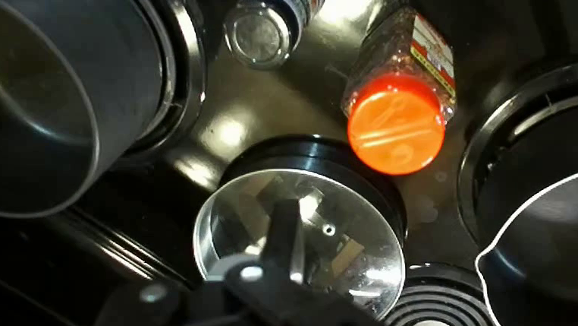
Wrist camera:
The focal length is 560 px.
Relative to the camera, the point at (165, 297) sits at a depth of 10.9 centimetres.
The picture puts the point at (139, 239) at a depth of 62.7 centimetres.
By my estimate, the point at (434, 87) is 32.3 centimetres from the camera.
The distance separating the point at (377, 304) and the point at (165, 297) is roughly 46.2 centimetres.
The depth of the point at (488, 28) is 41.7 centimetres.
